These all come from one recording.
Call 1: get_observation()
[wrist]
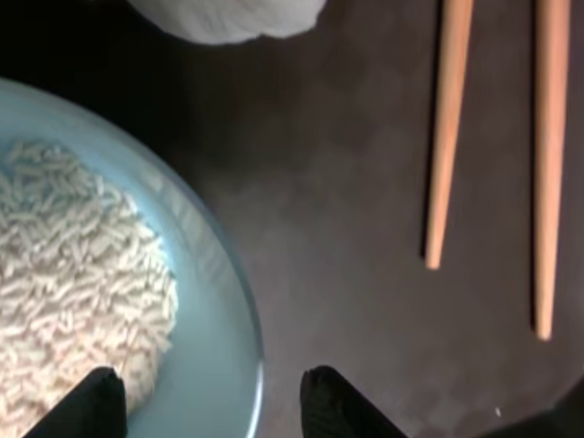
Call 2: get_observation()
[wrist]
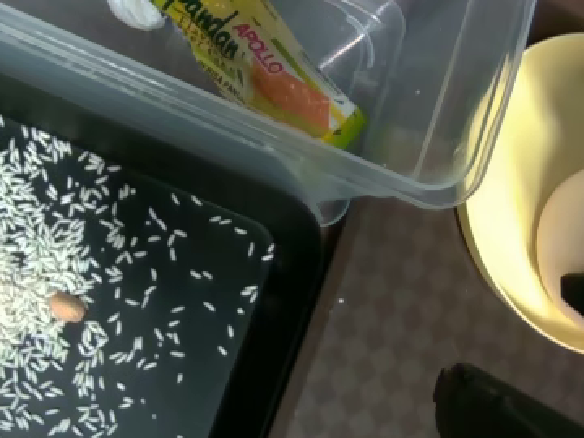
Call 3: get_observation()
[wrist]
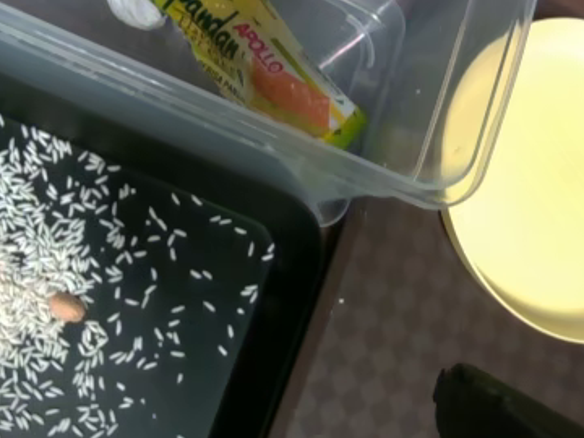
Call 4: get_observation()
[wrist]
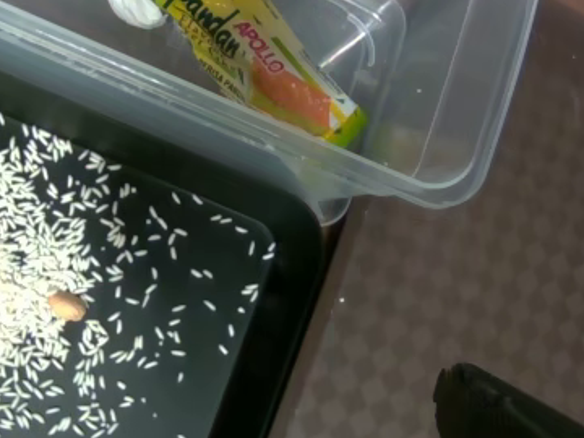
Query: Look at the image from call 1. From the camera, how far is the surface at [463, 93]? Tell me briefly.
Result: Depth: 0.155 m.
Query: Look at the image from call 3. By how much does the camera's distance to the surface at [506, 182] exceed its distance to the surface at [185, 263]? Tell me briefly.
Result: Just about 0.066 m.
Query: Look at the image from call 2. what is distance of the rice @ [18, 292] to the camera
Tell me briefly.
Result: Estimated at 0.232 m.
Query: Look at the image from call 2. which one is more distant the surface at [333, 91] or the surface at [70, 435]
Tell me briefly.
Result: Probably the surface at [333, 91].
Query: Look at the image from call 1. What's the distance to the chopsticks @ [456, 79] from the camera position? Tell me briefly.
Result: 0.151 m, roughly.
